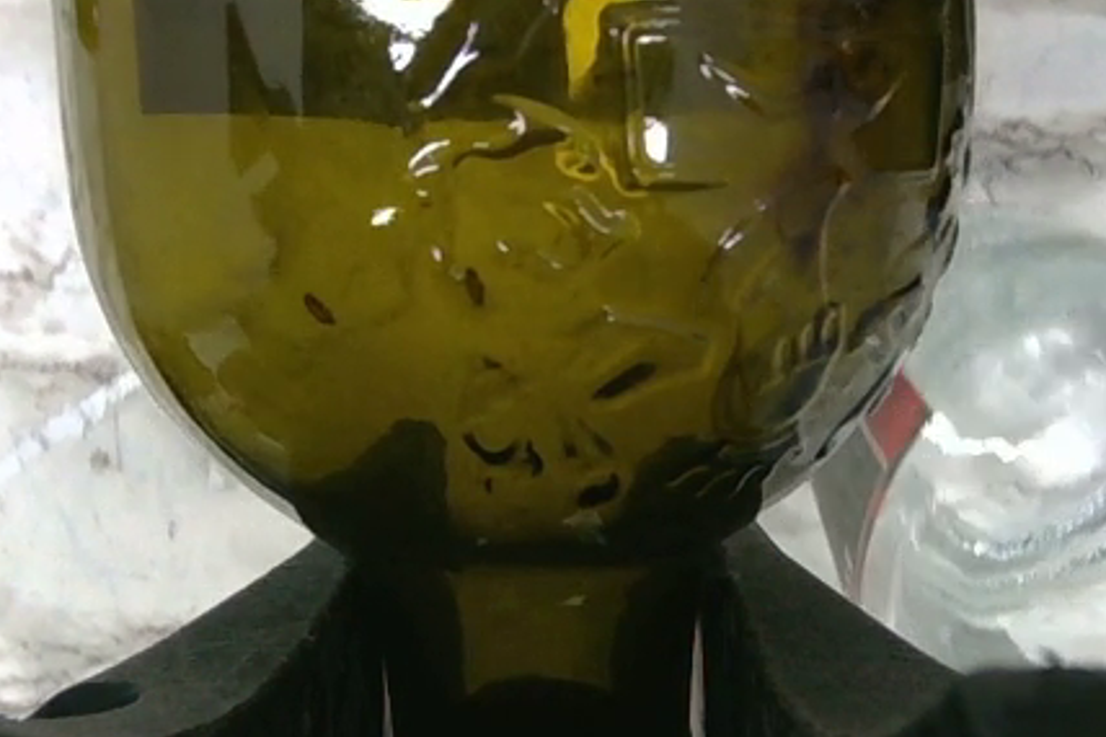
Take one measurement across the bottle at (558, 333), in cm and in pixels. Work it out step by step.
Actual span ≈ 5.9 cm
Opposite edges: (120, 333), (913, 333)
Span in the image = 913 - 120 = 793 px
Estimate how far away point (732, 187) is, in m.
0.068
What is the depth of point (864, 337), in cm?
7.8
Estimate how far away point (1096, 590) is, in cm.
27.9
